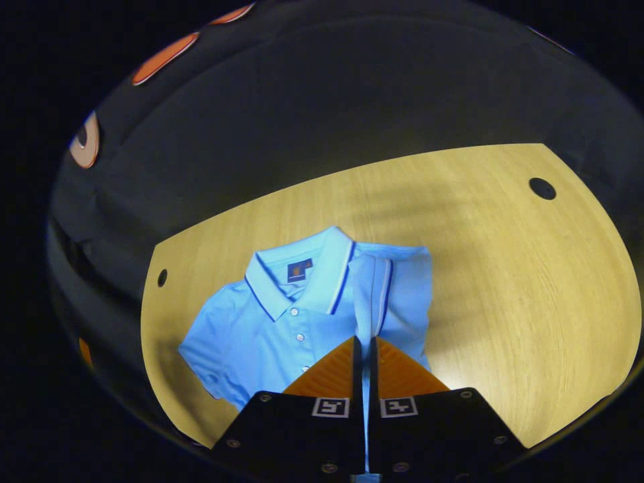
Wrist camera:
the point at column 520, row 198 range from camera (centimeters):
21.9
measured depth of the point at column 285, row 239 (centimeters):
34.3
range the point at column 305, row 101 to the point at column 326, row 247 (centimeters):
23.0
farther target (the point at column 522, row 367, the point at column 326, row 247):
point at column 326, row 247
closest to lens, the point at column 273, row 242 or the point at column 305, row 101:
point at column 305, row 101
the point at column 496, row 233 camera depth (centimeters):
21.2
